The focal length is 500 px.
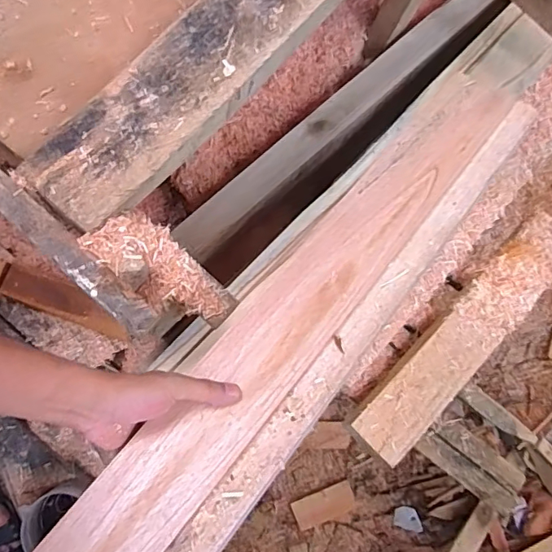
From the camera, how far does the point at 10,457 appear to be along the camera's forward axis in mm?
1008

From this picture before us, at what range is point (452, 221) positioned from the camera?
1.863 feet

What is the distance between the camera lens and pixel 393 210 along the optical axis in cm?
56.2

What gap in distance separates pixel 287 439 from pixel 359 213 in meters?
0.25

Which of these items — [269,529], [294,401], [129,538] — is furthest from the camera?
[269,529]

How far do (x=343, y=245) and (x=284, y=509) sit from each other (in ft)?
4.65

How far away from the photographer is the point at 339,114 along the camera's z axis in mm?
947

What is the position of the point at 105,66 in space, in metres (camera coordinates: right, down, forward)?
(-0.224, -0.270, 0.622)

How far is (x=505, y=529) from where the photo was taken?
5.377 feet

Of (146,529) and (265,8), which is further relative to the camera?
(265,8)

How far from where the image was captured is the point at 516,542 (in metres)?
1.62

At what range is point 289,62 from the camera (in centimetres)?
100.3

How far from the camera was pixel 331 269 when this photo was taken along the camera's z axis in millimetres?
516

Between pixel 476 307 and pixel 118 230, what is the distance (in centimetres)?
91.4

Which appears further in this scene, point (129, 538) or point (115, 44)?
point (115, 44)

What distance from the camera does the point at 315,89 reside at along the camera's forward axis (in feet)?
3.43

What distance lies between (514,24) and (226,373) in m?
0.93

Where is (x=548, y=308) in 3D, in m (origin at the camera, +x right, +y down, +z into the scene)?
(0.914, 0.117, 1.867)

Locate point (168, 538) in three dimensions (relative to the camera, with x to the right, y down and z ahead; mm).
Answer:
(-87, 207, 380)

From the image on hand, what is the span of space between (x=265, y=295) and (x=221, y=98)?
0.26m

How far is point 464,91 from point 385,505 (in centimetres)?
144.3

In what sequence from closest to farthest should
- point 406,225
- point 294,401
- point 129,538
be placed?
point 129,538 → point 294,401 → point 406,225

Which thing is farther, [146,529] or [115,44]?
[115,44]
